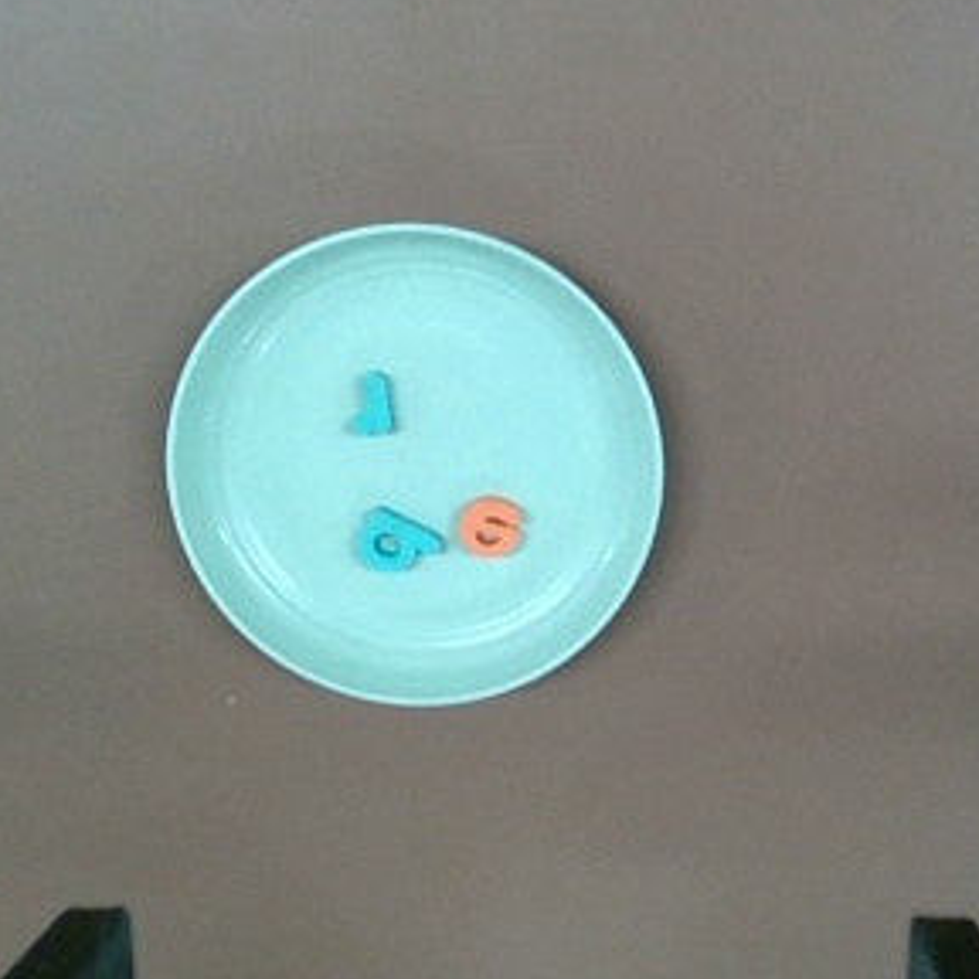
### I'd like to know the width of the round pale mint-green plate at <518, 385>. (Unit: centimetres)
Approximately 19.8 centimetres

